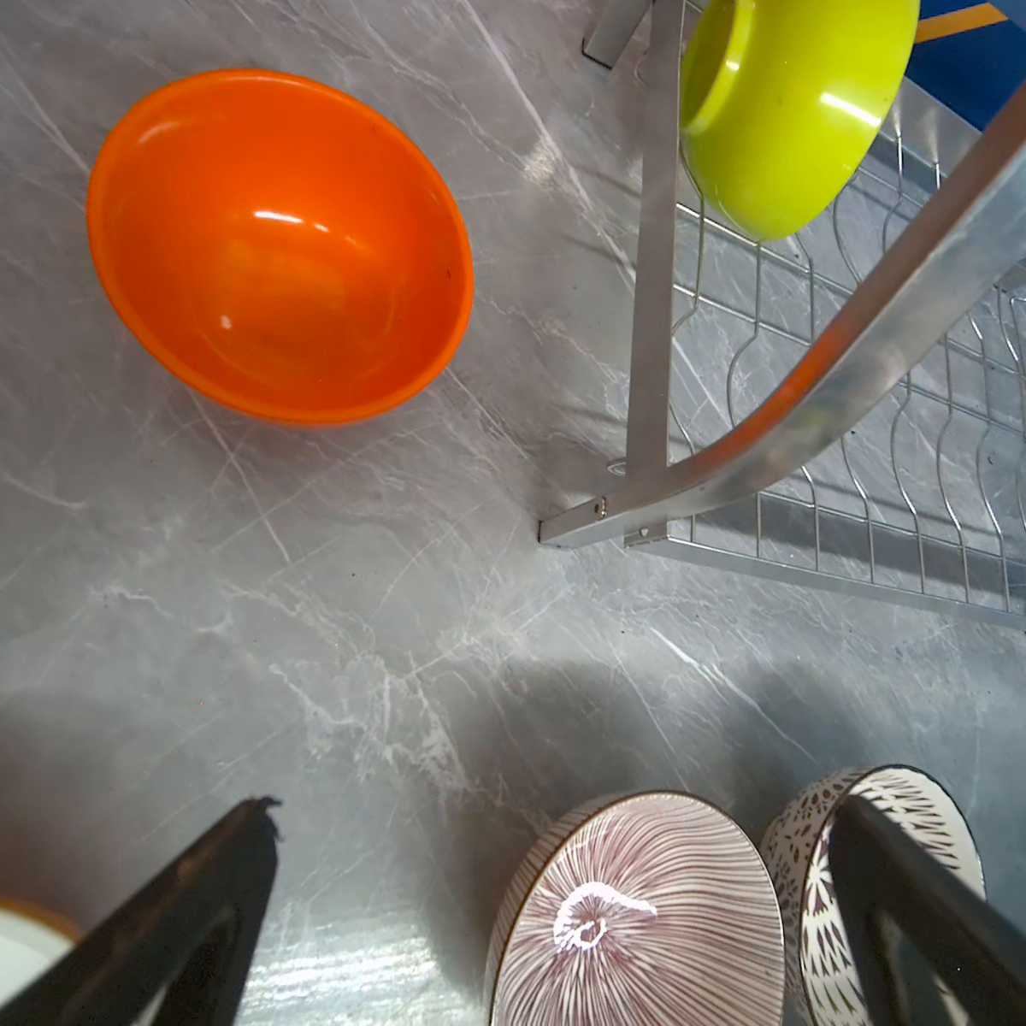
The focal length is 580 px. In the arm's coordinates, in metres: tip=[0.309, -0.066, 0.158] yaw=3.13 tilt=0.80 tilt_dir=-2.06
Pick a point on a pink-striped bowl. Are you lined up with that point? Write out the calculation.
Pink-striped bowl: at (640, 916)
Going straight down, the gripper lands at: (398, 724)
Offset right in the image ≈ 0.097 m
Offset up in the image ≈ -0.073 m
Image right, in the arm's axes = (cos(yaw), sin(yaw)) = (cos(3.13), sin(3.13)) = (-1.000, 0.012)
Image up, in the arm's axes = (-sin(yaw), cos(yaw)) = (-0.012, -1.000)
Move = offset right × image right + offset up × image up = 0.097 × (-1.000, 0.012) + (-0.073) × (-0.012, -1.000) = (-0.096, 0.074) m
New position = tip + move = (0.309, -0.066) + (-0.096, 0.074) = (0.213, 0.008) m
Length of the move = √((-0.096)² + 0.074²) = 0.121 m
Lined up (within 0.02 m)? 0.121 ≥ 0.02, so no
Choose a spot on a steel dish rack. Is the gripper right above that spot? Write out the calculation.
Steel dish rack: at (899, 337)
Going straight down, the gripper lands at: (398, 724)
Offset right in the image ≈ 0.066 m
Offset up in the image ≈ 0.086 m
Image right, in the arm's axes = (cos(yaw), sin(yaw)) = (cos(3.13), sin(3.13)) = (-1.000, 0.012)
Image up, in the arm's axes = (-sin(yaw), cos(yaw)) = (-0.012, -1.000)
Move = offset right × image right + offset up × image up = 0.066 × (-1.000, 0.012) + 0.086 × (-0.012, -1.000) = (-0.067, -0.085) m
New position = tip + move = (0.309, -0.066) + (-0.067, -0.085) = (0.242, -0.151) m
Length of the move = √((-0.067)² + (-0.085)²) = 0.108 m
Lined up (within 0.02 m)? 0.108 ≥ 0.02, so no
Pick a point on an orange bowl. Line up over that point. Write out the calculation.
Orange bowl: at (280, 250)
Going straight down, the gripper lands at: (398, 724)
Offset right in the image ≈ -0.057 m
Offset up in the image ≈ 0.158 m
Image right, in the arm's axes = (cos(yaw), sin(yaw)) = (cos(3.13), sin(3.13)) = (-1.000, 0.012)
Image up, in the arm's axes = (-sin(yaw), cos(yaw)) = (-0.012, -1.000)
Move = offset right × image right + offset up × image up = -0.057 × (-1.000, 0.012) + 0.158 × (-0.012, -1.000) = (0.055, -0.159) m
New position = tip + move = (0.309, -0.066) + (0.055, -0.159) = (0.364, -0.225) m
Length of the move = √(0.055² + (-0.159)²) = 0.168 m
Already lined up (within 0.02 m)? 0.168 ≥ 0.02, so no
